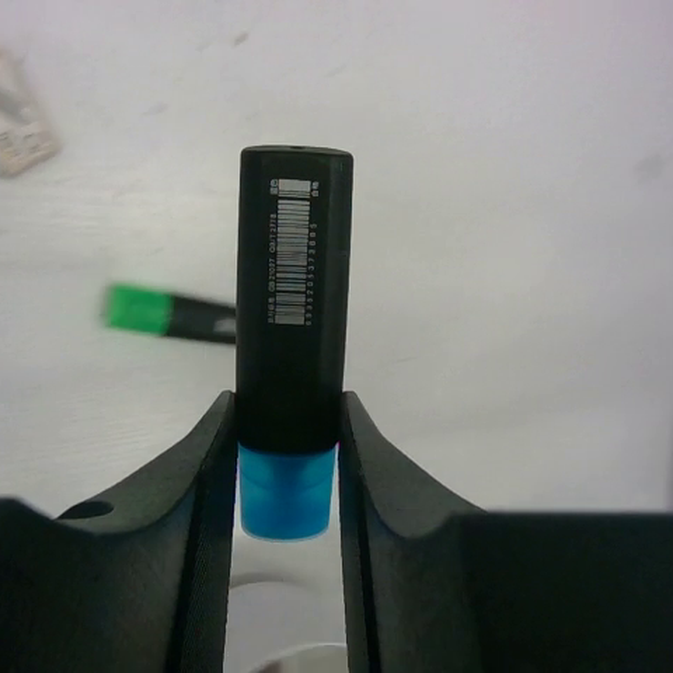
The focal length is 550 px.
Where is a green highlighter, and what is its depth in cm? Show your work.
Position in the image: (140, 309)
Endpoints: (167, 335), (174, 294)
Size in the image = √((174 - 167)² + (335 - 294)²) = 42 px
Real size ≈ 2.5 cm
Depth = focal length × real size / size in the image = 550 × 2.5 / 42 = 32.7 cm
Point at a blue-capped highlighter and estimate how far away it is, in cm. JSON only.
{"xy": [296, 189], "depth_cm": 11.7}
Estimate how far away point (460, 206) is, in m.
0.44
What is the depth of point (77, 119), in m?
0.30
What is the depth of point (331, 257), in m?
0.12
